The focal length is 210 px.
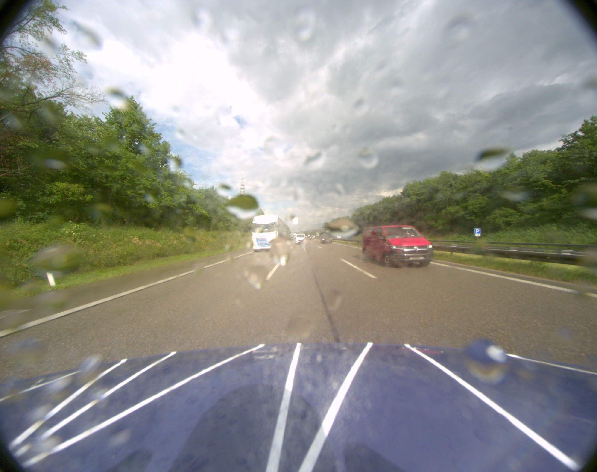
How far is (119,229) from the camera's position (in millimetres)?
18629

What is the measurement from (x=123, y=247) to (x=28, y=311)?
10.4 m

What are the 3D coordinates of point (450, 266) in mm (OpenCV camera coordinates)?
(7206, 1327, 10015)

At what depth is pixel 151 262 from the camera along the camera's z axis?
1526cm

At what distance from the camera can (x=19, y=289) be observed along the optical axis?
8.17 metres

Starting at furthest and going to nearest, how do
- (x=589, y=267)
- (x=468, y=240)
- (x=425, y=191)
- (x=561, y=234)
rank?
(x=425, y=191) → (x=468, y=240) → (x=561, y=234) → (x=589, y=267)

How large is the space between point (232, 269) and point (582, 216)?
41.5m

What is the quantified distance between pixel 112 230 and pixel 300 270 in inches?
599

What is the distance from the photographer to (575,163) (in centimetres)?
2976

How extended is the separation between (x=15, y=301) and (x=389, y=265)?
1368 cm

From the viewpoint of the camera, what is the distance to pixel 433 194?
58723mm

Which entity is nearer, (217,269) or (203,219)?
(217,269)

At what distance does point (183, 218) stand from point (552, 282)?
31136 mm

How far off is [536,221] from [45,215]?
2146 inches

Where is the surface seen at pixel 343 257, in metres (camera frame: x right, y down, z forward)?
(3.21, 1.36, 15.25)

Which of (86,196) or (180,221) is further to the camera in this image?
(180,221)

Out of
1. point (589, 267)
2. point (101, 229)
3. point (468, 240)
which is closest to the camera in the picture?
point (589, 267)

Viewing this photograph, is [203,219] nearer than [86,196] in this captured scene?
No

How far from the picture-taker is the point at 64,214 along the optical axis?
14.9 meters

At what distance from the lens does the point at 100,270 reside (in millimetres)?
11670

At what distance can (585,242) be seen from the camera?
2279 cm

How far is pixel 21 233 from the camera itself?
35.3 feet

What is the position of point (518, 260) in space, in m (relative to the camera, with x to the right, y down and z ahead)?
(7.85, 0.78, 7.51)
